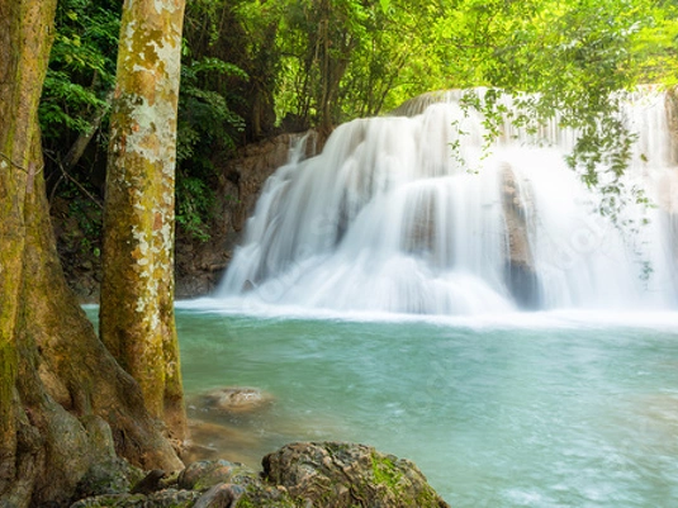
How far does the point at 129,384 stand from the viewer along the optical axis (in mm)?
3168

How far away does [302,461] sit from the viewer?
231cm

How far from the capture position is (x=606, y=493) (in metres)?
3.74

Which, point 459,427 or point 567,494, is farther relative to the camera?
point 459,427

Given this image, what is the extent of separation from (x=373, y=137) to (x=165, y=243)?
46.6ft

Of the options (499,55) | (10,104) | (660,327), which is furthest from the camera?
(660,327)

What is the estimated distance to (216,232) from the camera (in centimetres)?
1703

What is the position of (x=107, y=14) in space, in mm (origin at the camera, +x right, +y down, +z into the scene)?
(-4865, -5022, 11959)

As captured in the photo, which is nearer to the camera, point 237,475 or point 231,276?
point 237,475

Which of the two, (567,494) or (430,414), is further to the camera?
(430,414)

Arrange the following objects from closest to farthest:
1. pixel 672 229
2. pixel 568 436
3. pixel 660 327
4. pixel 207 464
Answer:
pixel 207 464, pixel 568 436, pixel 660 327, pixel 672 229

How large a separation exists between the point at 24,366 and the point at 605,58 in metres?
5.85

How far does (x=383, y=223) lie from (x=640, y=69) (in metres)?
8.60

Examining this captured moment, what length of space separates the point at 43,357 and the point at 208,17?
1507 centimetres

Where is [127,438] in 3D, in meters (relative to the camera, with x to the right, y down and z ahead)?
(-1.14, 1.00, 3.08)

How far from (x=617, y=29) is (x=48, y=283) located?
5.55m

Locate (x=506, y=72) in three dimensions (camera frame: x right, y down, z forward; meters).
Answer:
(1.91, -2.07, 6.60)

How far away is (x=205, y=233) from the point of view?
16.2 meters

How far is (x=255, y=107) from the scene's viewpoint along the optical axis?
19.1 meters

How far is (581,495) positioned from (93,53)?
1058cm

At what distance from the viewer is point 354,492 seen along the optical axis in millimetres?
2259

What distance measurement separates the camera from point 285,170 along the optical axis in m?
17.8

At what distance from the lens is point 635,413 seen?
5.38m
